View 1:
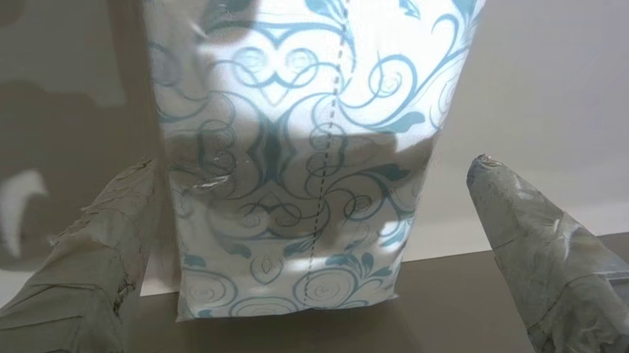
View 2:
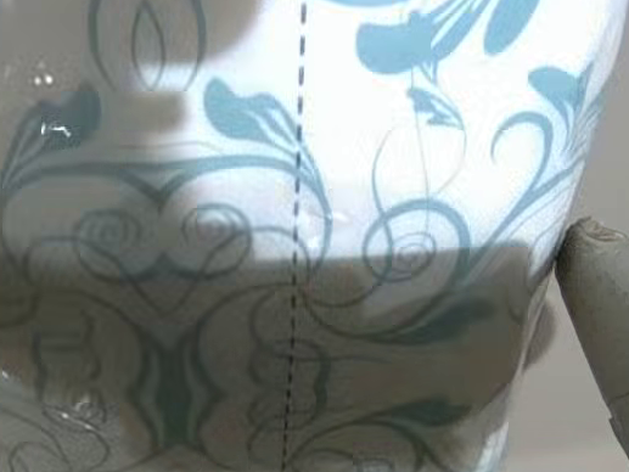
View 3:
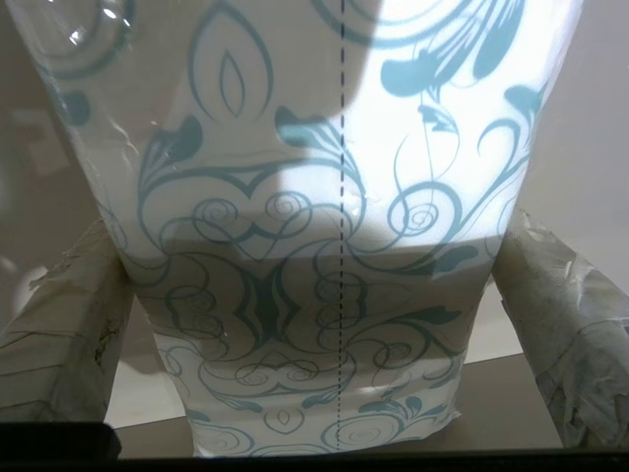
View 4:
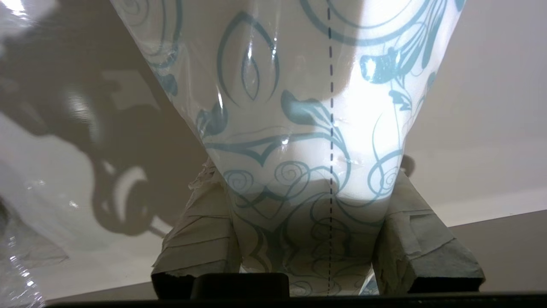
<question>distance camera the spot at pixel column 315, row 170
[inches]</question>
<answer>2.7 in.</answer>
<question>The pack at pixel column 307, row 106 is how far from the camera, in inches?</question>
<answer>2.4 in.</answer>
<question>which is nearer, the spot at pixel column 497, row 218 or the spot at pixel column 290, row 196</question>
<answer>The spot at pixel column 290, row 196.</answer>
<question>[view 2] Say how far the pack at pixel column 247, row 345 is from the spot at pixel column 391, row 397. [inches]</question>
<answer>0.9 in.</answer>
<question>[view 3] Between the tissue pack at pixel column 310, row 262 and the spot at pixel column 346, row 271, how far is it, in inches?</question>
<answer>0.3 in.</answer>
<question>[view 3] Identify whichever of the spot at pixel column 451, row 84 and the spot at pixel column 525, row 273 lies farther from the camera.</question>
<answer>The spot at pixel column 525, row 273.</answer>
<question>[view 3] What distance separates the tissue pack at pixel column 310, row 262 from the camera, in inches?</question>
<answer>3.2 in.</answer>
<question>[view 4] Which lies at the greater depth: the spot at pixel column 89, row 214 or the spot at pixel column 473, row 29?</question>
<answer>The spot at pixel column 89, row 214.</answer>
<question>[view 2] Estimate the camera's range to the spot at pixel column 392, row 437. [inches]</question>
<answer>4.6 in.</answer>
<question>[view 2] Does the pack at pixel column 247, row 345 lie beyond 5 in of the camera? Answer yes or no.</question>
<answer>No.</answer>
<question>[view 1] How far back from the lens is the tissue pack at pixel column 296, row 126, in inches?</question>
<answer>4.7 in.</answer>
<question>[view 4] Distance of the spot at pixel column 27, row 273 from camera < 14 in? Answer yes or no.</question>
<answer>Yes.</answer>
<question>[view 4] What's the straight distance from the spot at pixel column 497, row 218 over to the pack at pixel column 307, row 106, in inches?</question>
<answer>9.1 in.</answer>
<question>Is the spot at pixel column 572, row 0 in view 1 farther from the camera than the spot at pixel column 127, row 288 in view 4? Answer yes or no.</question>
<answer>No.</answer>
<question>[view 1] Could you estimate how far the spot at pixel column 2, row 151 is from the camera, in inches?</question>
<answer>5.4 in.</answer>
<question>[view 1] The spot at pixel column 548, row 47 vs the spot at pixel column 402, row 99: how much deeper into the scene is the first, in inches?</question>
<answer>2.3 in.</answer>
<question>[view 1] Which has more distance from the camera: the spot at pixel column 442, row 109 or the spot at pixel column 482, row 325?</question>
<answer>The spot at pixel column 482, row 325.</answer>
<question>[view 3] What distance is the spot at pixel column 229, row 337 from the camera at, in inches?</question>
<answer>3.7 in.</answer>
